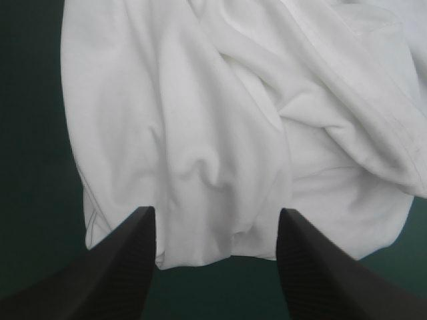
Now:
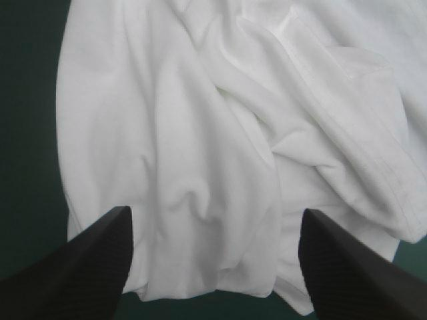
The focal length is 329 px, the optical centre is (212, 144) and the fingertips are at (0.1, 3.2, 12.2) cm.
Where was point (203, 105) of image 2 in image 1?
[207, 72]
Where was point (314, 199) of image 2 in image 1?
[324, 162]
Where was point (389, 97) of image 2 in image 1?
[398, 53]
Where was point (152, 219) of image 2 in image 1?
[164, 188]
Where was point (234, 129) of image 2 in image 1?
[240, 94]
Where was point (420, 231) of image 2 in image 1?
out of view
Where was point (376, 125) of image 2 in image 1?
[385, 82]
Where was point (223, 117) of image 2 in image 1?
[228, 82]
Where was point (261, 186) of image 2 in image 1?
[270, 149]
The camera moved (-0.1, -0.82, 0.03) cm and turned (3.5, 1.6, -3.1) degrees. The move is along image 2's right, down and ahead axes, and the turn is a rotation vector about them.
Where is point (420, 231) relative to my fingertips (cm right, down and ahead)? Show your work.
In image 1: out of view, so can't triangulate
Depth by eye ≈ 18.8 cm
Right of the camera = (x − centre x) × depth / focal length = (420 − 212) × 18.8 / 329 = 11.9 cm
Down from the camera = (y − centre y) × depth / focal length = (231 − 144) × 18.8 / 329 = 5.0 cm
Offset = (right, down, depth) − fingertips = (11.9, 5.0, 18.8) − (0.1, 3.2, 12.2) = (11.8, 1.8, 6.6) cm
Between the fingers? no
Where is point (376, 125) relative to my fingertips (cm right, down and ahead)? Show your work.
In image 1: (385, 82)
Lens distortion: small
With the camera's turn undone = (385, 82) rotated by (-3.5, -1.6, 3.1) degrees = (374, 112)
Parallax in y = 112 − 125 = -13 px
Pixels from centre = 112 − 144 = -32 px
Depth = (focal length × move down − pixels from centre × move ahead) / parallax = (329 × (-0.82) − (-32) × 0.03) / (-13) = (-269.78 − (-0.96)) / (-13) = -268.82 / (-13) = 20.7 cm
Right of the camera = (x − centre x) × depth / focal length = (376 − 212) × 20.7 / 329 = 10.3 cm
Down from the camera = (y − centre y) × depth / focal length = (125 − 144) × 20.7 / 329 = -1.2 cm
Offset = (right, down, depth) − fingertips = (10.3, -1.2, 20.7) − (0.1, 3.2, 12.2) = (10.2, -4.4, 8.5) cm
Between the fingers? no
